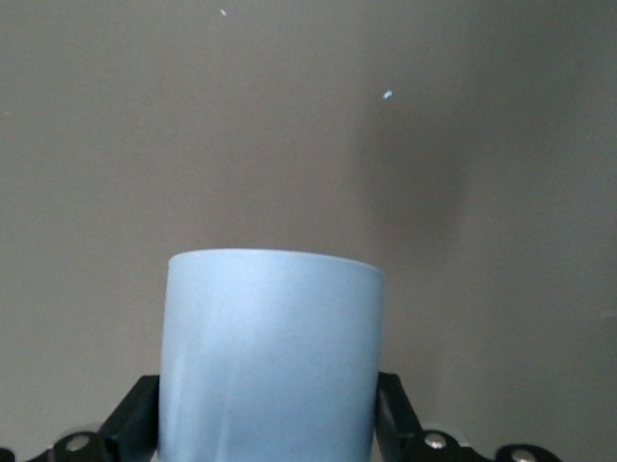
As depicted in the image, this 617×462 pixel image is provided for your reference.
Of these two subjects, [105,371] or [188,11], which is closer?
[188,11]

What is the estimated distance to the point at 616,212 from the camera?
37.4cm

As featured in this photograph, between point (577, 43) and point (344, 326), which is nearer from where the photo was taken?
point (344, 326)

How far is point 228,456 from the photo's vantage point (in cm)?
11.3

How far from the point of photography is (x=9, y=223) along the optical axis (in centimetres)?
38.3

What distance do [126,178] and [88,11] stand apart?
14.3 cm

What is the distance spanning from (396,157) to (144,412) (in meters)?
0.296

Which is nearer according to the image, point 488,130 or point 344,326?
point 344,326

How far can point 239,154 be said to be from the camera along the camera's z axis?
1.230ft

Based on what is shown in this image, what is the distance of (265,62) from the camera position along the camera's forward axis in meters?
0.368

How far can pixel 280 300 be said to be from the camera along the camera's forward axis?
116 mm

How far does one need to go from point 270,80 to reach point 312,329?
295 millimetres

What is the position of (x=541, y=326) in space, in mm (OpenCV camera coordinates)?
(200, 82, 383)

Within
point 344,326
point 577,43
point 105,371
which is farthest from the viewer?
point 105,371

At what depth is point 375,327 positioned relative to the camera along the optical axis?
0.458 feet

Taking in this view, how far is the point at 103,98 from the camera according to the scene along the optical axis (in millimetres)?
372

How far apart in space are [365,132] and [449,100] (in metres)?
0.072

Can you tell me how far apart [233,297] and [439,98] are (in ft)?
1.014

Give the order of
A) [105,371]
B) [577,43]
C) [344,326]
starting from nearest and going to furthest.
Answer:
[344,326] < [577,43] < [105,371]

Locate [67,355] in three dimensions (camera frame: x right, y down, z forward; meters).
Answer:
(-0.223, 0.115, 0.393)

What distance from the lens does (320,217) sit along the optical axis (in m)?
0.379

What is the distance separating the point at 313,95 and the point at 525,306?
25.5cm

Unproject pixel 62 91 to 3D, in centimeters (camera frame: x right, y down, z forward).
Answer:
(-21.3, -12.1, 37.2)
